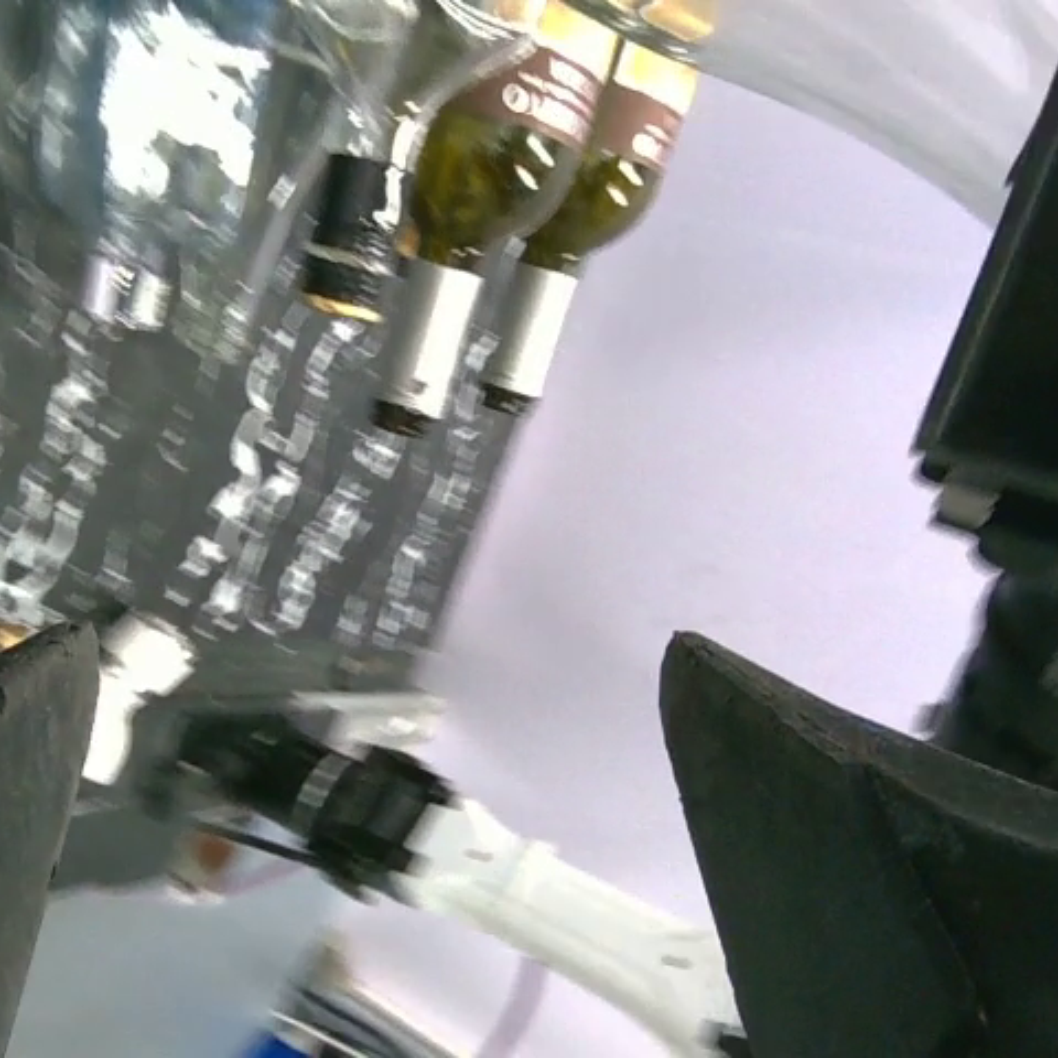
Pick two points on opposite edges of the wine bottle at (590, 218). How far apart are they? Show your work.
True span: about 16.6 cm
Opposite edges: (497, 408), (670, 59)
Span in pixels = sqrt((670 - 497)^2 + (408 - 59)^2) = 390 px
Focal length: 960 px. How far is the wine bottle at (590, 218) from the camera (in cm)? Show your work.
Depth = focal length * true span / span in pixels = 960 * 16.6 / 390 = 40.9 cm
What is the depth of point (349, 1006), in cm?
89.4
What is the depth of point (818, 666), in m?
0.770
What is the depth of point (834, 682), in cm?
76.4
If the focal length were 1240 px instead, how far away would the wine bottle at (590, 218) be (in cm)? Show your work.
Depth = focal length * true span / span in pixels = 1240 * 16.6 / 390 = 52.8 cm
